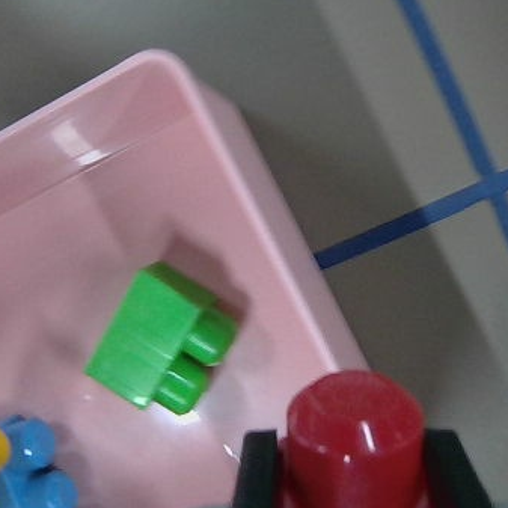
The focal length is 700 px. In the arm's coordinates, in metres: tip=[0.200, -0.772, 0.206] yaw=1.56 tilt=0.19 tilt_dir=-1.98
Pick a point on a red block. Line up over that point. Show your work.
Red block: pixel (358, 457)
Spot straight below the gripper: (350, 473)
Gap right in the picture ≈ 0.005 m
Gap up in the picture ≈ 0.016 m
Picture right, in the arm's axes = (cos(yaw), sin(yaw)) = (cos(1.56), sin(1.56)) = (0.011, 1.000)
Picture up, in the arm's axes = (-sin(yaw), cos(yaw)) = (-1.000, 0.011)
Move = gap right × picture right + gap up × picture up = 0.005 × (0.011, 1.000) + 0.016 × (-1.000, 0.011) = (-0.016, 0.005) m
Target = tip + move = (0.200, -0.772) + (-0.016, 0.005) = (0.184, -0.767) m
Length of the move = √((-0.016)² + 0.005²) = 0.017 m
Lined up before moving (within 0.02 m)? 0.017 < 0.02, so yes
